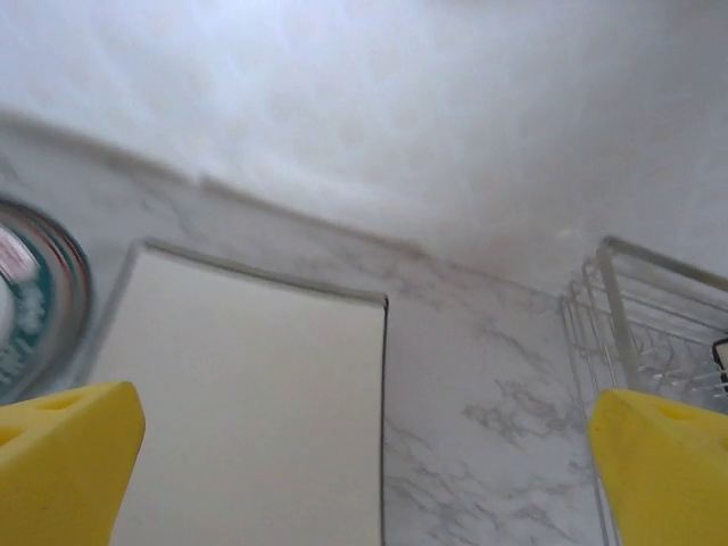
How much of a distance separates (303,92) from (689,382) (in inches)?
22.00

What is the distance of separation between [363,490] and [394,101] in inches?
11.76

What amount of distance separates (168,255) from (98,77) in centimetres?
15.1

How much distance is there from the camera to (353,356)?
388 millimetres

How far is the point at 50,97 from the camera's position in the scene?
0.374m

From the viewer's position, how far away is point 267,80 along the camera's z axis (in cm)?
34.1

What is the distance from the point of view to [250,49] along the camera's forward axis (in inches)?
12.68

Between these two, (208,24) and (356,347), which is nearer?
(208,24)

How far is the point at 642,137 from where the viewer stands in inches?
13.70

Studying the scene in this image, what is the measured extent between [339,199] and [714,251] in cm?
38.5

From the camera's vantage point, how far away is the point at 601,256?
0.443 meters

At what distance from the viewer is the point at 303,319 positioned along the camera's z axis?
0.391 meters

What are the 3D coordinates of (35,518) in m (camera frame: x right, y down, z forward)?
(-0.050, 0.038, 0.067)

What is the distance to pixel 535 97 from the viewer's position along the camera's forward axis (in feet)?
1.082

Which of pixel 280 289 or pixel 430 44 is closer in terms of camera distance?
pixel 430 44

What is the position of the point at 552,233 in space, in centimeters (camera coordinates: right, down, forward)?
(19.2, -3.8, 45.0)

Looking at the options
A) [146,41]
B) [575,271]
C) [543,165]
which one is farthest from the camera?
[575,271]

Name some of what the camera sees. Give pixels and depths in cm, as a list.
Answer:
- round plate (29, 296): 29.8 cm
- plain square plate (251, 398): 34.6 cm
